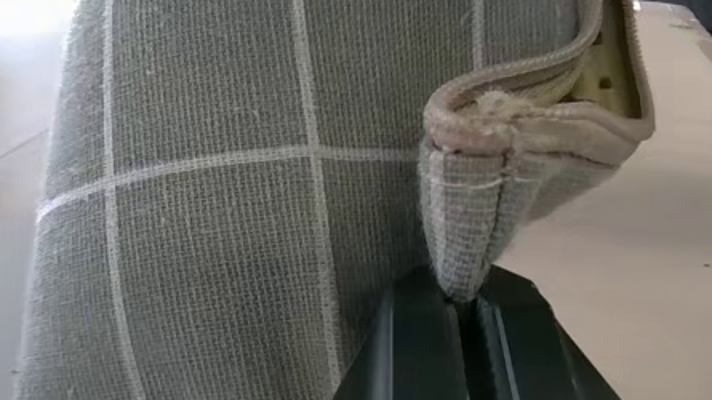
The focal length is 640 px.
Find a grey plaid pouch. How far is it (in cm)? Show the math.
Position in the image: (280, 5)
Edges: (48, 165), (616, 165)
Span in pixels = 616 − 48 = 568 px
Physical span ≈ 8.7 cm
Depth = focal length × physical span / span in pixels = 640 × 8.7 / 568 = 9.8 cm
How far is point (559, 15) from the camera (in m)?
0.101
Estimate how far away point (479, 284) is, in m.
0.082
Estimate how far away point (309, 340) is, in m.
0.094
